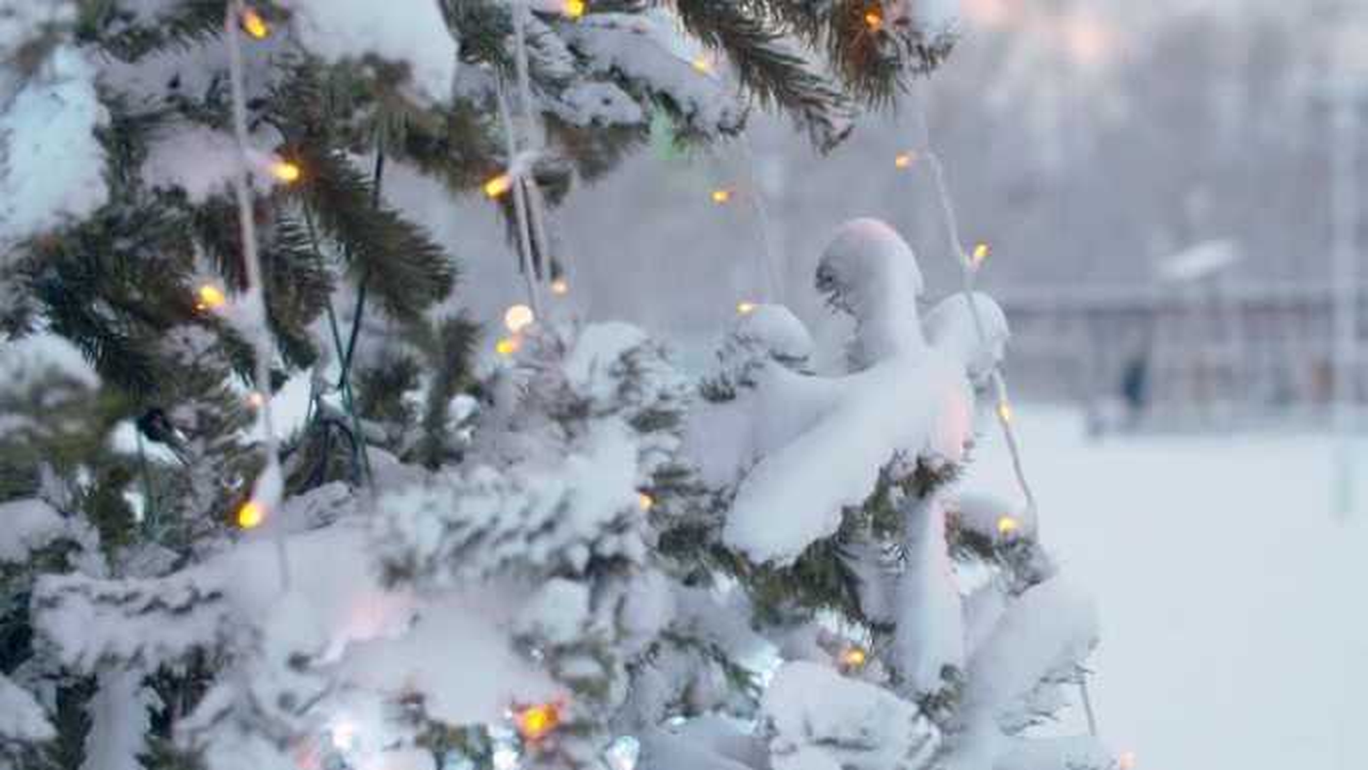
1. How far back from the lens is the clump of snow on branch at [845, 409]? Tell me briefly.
About 142 cm.
